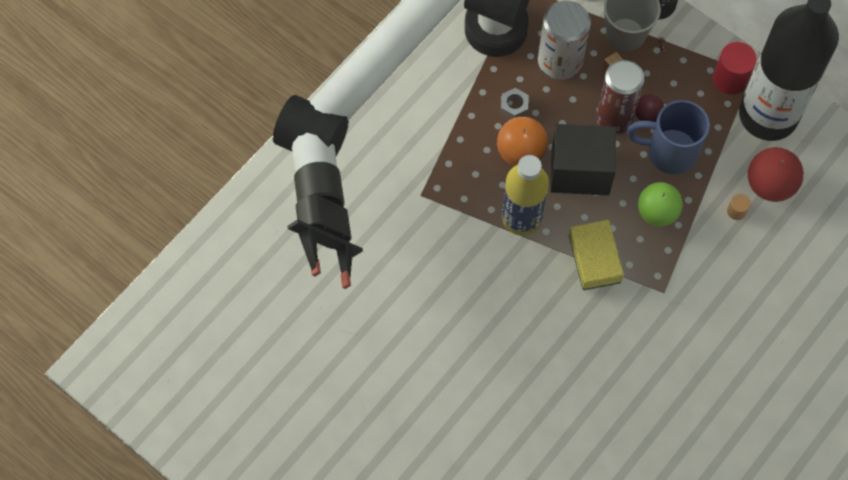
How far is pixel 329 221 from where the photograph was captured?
1951mm

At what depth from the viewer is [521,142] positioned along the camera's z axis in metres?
2.153

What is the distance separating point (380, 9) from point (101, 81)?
59.3 cm

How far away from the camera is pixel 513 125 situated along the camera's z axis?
2.165m

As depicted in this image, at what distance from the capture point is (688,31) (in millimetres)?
2295

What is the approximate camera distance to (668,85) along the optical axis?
225.8cm

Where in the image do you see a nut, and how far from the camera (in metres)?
(517,97), 2.239 metres

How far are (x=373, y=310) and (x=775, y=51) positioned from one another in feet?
2.113

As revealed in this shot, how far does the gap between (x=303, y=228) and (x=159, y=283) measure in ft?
1.039

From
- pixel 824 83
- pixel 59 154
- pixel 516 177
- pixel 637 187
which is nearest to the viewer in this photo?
pixel 516 177

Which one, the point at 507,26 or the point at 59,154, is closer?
the point at 507,26

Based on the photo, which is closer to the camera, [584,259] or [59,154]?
[584,259]

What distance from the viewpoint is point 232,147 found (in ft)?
10.128

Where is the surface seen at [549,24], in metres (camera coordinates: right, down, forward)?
(0.176, -0.302, 2.157)

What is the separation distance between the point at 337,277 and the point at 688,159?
20.47 inches

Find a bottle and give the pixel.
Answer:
(789, 70)

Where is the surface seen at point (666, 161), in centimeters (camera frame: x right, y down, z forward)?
(34.3, -11.1, 217.3)

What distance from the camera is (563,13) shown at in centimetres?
216.4

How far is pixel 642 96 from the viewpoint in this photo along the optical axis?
221.4 centimetres
